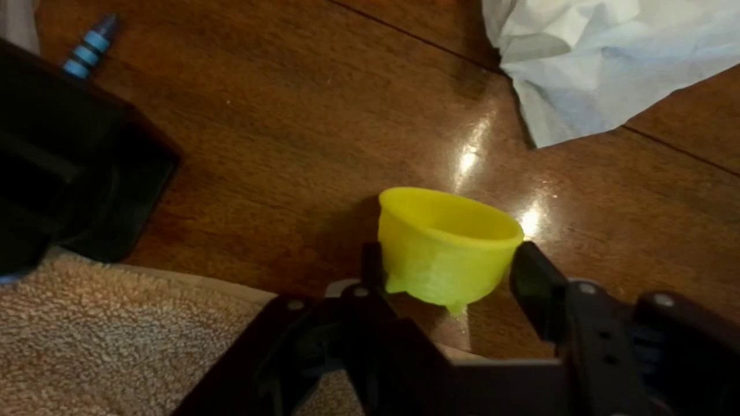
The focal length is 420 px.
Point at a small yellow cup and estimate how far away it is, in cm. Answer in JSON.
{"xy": [444, 253], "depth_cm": 14.1}
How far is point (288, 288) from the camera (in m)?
0.19
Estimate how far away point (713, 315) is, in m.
0.11
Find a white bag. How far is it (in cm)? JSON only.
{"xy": [607, 69], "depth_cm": 21.0}
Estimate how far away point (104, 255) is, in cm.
17.0
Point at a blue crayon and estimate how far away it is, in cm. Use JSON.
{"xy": [88, 51], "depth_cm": 17.2}
